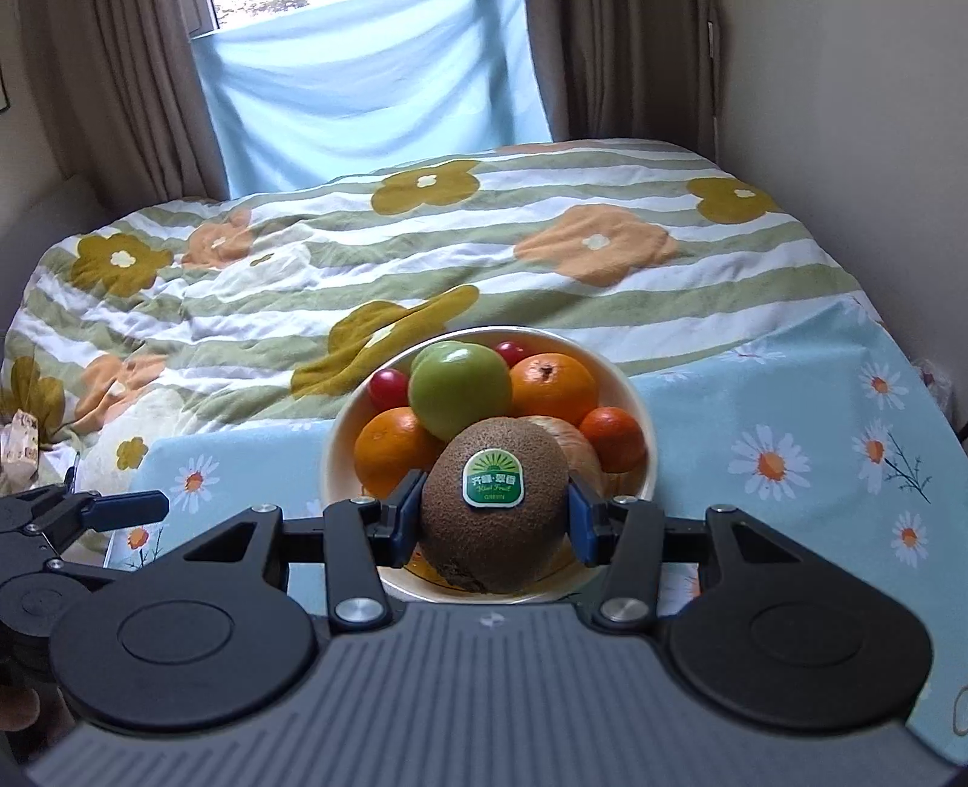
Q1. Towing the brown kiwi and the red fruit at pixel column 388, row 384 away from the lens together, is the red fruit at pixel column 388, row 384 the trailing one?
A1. No

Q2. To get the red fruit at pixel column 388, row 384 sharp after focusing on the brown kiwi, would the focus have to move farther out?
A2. Yes

